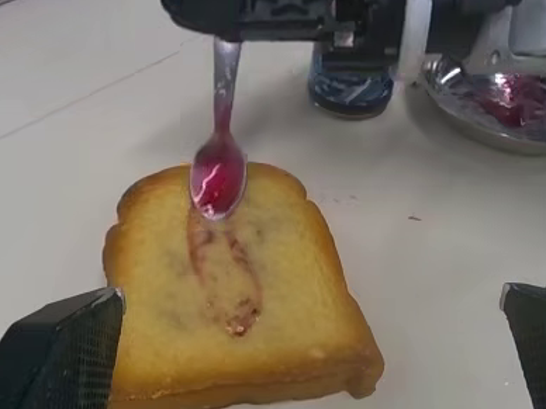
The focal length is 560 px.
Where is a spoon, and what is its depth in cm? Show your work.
Pixel: (220, 149)
Edge pixels: (218, 38), (218, 218)
Size in the image = 218 - 38 = 180 px
Physical size ~ 8.5 cm
Distance = focal length * physical size / size in the image = 560 * 8.5 / 180 = 26.4 cm
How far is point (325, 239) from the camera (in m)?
0.254
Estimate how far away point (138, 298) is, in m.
0.228
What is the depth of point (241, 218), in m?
0.260
